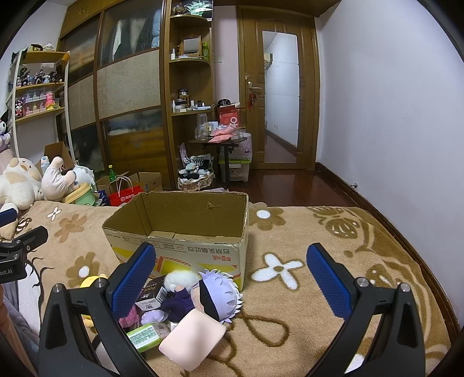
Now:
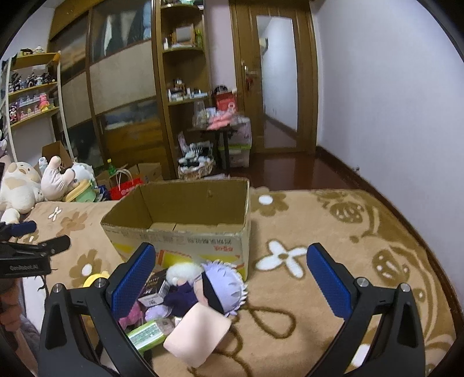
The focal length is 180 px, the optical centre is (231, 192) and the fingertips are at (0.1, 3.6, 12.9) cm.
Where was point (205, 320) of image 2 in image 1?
[200, 326]
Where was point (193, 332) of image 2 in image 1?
[188, 337]
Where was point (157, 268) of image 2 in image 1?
[155, 274]
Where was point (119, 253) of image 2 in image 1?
[118, 257]
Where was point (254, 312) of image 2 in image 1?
[248, 321]
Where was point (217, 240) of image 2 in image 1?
[216, 250]
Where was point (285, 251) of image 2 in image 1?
[280, 264]
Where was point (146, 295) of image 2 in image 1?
[144, 299]
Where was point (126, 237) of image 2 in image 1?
[127, 242]
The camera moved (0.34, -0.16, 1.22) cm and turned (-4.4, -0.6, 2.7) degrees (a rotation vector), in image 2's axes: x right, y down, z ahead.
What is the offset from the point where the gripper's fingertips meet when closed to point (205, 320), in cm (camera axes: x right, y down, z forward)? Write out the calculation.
Match in image 1: (200, 326)
Lens distortion: too large to triangulate
Depth ≈ 16.3 cm
Right of the camera ≈ -3.0 cm
Down from the camera ≈ 14.3 cm
From the fingertips = (right, down, depth) - fingertips = (-3.0, 14.3, 16.3) - (0.1, 3.6, 12.9) = (-3.1, 10.7, 3.4) cm
Would closing now pinch that exact spot? no
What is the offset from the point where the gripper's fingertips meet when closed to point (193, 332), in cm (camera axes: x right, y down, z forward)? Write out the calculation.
Match in image 1: (188, 337)
Lens distortion: too large to triangulate
Depth ≈ 14.8 cm
Right of the camera ≈ -4.2 cm
Down from the camera ≈ 15.3 cm
From the fingertips = (right, down, depth) - fingertips = (-4.2, 15.3, 14.8) - (0.1, 3.6, 12.9) = (-4.3, 11.7, 1.9) cm
Would closing now pinch that exact spot? no
